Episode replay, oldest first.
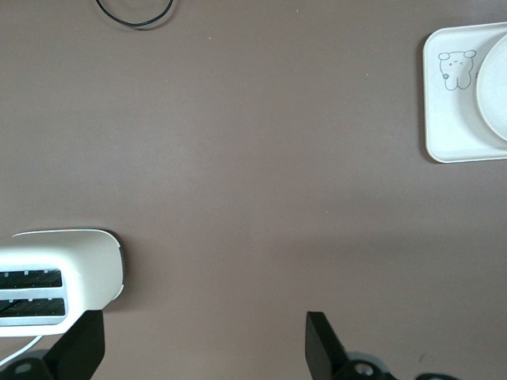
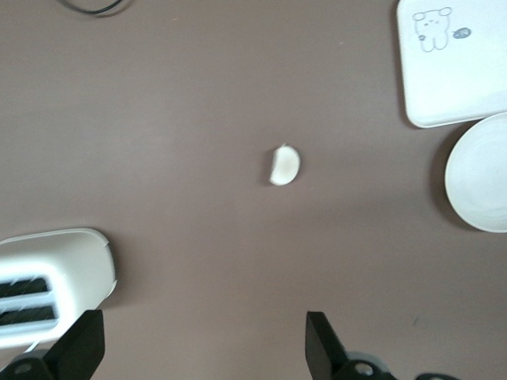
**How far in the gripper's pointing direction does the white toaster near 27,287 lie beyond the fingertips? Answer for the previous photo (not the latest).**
32.1 cm ahead.

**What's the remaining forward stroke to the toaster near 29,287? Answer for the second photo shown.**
32.2 cm along the approach axis.

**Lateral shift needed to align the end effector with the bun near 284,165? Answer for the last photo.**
10.6 cm right, more or less.

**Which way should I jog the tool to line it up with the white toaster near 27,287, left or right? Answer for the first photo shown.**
Left, judging by the image.

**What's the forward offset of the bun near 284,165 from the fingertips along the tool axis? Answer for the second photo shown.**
It's 41.0 cm.

